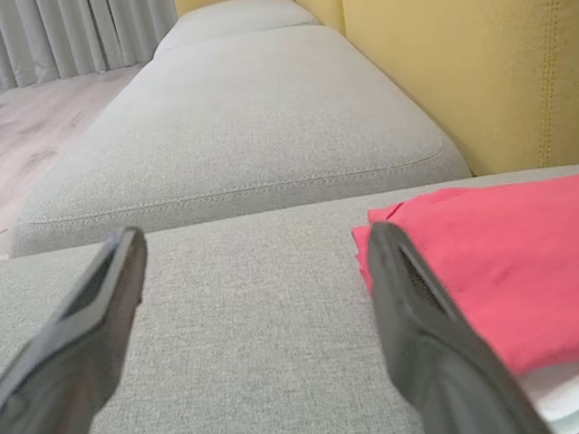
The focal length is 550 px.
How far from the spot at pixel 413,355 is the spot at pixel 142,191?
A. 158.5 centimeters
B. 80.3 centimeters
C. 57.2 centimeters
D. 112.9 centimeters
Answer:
C.
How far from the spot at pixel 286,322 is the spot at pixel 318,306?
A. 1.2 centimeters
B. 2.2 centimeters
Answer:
B.
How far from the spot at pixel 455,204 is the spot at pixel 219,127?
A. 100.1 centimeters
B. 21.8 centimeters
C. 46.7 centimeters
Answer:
C.
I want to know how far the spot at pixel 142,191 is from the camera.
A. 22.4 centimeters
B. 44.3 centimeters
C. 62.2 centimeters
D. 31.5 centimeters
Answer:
C.
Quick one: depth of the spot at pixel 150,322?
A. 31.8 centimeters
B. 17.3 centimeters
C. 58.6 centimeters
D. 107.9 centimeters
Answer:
A.
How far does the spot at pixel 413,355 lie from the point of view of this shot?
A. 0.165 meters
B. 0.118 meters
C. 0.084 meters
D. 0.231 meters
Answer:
C.
